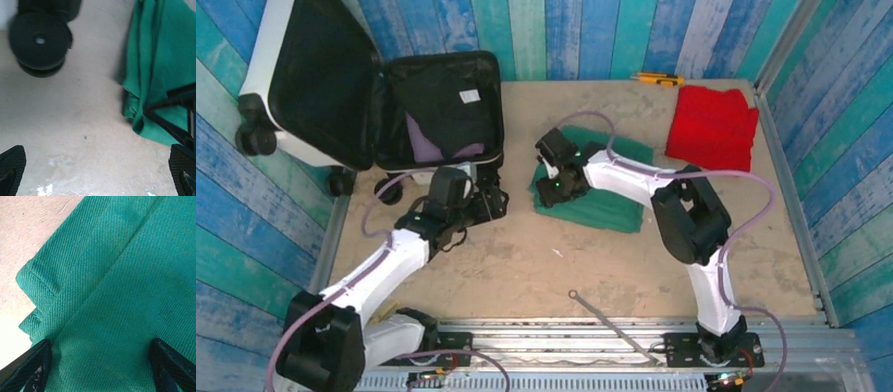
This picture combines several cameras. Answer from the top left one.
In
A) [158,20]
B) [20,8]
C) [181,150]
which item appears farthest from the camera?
[158,20]

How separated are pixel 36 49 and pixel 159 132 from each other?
0.588 feet

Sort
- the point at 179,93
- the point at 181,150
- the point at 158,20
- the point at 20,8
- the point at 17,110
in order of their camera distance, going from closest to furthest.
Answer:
1. the point at 181,150
2. the point at 20,8
3. the point at 17,110
4. the point at 179,93
5. the point at 158,20

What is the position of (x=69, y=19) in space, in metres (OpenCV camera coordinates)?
(-0.033, -0.092, 0.185)

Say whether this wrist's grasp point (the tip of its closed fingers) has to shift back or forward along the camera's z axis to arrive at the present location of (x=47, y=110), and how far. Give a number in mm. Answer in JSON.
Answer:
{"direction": "forward", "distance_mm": 91}

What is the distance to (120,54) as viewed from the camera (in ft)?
0.834

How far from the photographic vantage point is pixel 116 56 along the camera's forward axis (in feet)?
0.819

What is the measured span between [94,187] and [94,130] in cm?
6.9

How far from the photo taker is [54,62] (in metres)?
0.155

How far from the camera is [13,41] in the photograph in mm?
146

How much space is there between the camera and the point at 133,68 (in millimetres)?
229

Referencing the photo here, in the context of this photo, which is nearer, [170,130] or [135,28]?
[170,130]

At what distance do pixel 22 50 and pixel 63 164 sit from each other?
0.130 metres

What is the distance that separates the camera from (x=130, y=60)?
0.234 metres

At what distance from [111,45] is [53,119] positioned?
14.4 cm

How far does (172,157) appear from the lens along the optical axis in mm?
92

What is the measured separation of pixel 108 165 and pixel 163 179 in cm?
10.5

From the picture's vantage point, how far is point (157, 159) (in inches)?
9.76

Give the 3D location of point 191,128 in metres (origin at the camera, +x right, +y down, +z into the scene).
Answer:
(0.093, 0.031, 0.160)

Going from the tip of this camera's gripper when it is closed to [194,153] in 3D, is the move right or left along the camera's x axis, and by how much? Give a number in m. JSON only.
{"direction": "right", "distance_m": 0.048}

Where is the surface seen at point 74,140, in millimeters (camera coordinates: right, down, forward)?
(-29, 51, 194)

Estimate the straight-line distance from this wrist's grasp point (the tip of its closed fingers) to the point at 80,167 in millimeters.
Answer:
110

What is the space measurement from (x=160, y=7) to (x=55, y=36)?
8.12 inches

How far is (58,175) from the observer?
17.8cm

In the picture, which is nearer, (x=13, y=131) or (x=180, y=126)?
(x=13, y=131)

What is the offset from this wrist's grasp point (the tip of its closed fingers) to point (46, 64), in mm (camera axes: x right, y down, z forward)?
(-49, -65, 57)

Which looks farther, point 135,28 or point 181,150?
point 135,28
